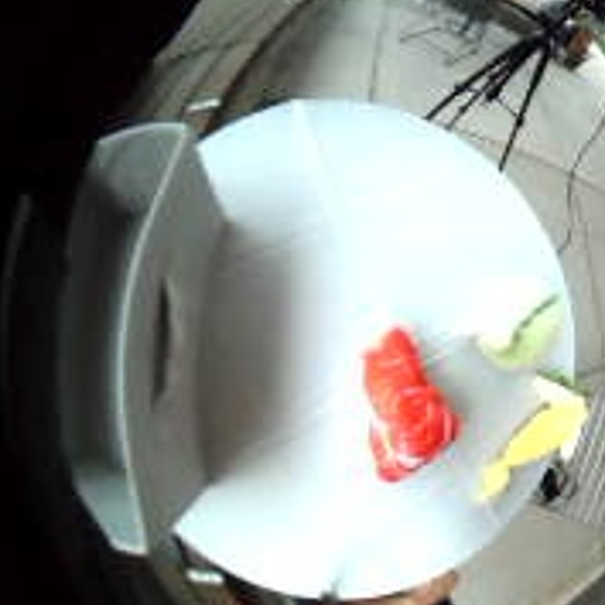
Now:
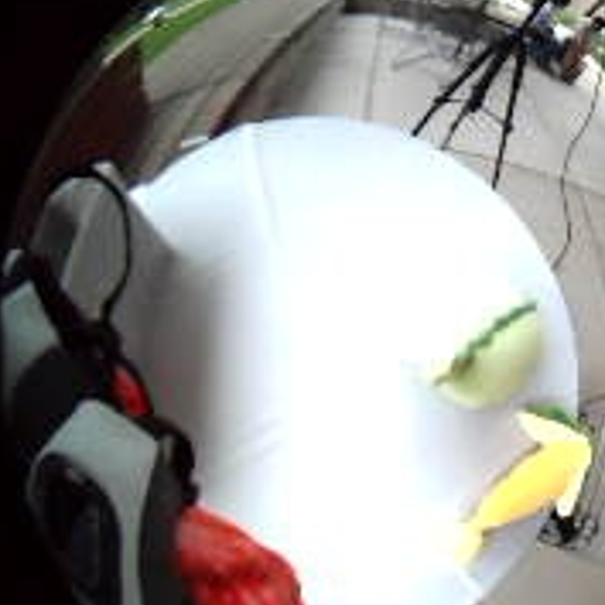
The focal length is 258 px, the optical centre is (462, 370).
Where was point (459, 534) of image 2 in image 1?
[490, 472]
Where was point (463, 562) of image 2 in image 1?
[490, 497]
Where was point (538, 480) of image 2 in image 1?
[548, 431]
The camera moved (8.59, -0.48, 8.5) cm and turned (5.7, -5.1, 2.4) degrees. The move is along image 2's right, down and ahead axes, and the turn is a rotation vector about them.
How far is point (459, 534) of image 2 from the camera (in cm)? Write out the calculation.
Same point in image 1: (490, 472)
Lens distortion: too large to triangulate
Estimated depth ≈ 26.5 cm
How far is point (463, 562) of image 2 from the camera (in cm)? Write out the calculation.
Same point in image 1: (490, 497)
Lens distortion: too large to triangulate
Estimated depth ≈ 26.5 cm
